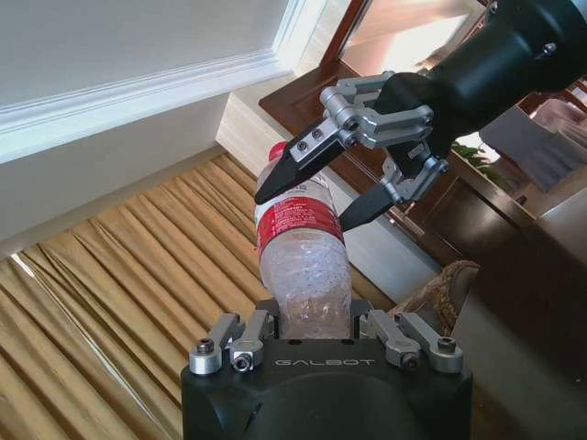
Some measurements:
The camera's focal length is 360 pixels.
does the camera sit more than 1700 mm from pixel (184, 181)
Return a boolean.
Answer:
true
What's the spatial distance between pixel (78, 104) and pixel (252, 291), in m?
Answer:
1.489 m
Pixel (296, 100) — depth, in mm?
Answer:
2257 mm
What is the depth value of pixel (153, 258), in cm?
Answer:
234.8 cm
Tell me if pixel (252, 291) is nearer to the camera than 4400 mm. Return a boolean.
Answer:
true
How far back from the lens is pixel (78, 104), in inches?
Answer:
68.3 in
